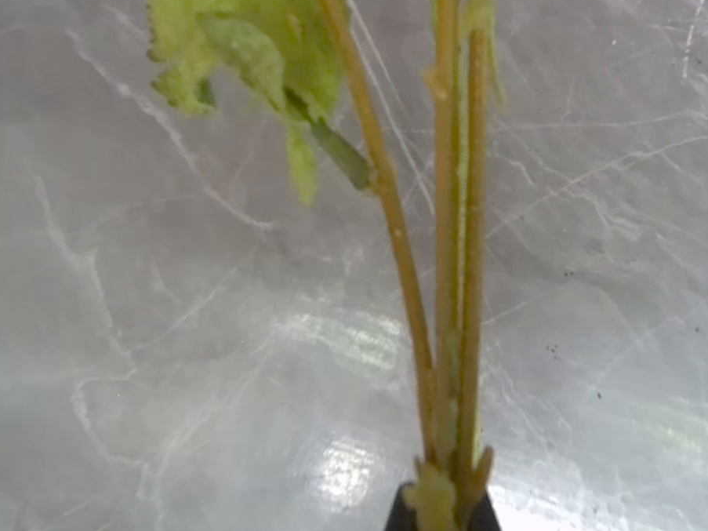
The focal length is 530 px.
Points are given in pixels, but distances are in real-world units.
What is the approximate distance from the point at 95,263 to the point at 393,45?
0.112 metres

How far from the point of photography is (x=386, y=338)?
0.161 metres

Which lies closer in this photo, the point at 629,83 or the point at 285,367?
the point at 629,83

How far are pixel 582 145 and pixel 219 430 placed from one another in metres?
0.136

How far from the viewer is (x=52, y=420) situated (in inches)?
7.56

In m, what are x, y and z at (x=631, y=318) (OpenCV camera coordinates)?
(0.080, 0.014, 0.141)

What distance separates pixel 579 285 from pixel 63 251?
15.9 cm

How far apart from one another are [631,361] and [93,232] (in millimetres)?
167

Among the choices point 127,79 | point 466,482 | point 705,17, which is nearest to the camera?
point 466,482

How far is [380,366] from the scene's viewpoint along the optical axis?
16.2 centimetres

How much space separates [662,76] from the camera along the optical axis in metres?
0.130

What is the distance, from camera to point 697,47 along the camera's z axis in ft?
0.416

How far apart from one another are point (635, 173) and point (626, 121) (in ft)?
0.046

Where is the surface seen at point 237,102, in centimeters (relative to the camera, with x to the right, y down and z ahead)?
(-3.3, -4.6, 16.3)

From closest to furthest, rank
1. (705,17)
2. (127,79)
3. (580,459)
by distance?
(705,17) → (580,459) → (127,79)

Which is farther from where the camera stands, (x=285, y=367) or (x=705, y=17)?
(x=285, y=367)

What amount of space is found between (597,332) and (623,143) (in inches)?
2.03

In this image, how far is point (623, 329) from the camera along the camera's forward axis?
0.466ft

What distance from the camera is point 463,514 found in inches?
3.29

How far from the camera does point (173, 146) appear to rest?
0.170 meters

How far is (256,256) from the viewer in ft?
0.549

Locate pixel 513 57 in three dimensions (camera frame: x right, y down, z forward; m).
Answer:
(0.045, -0.055, 0.140)
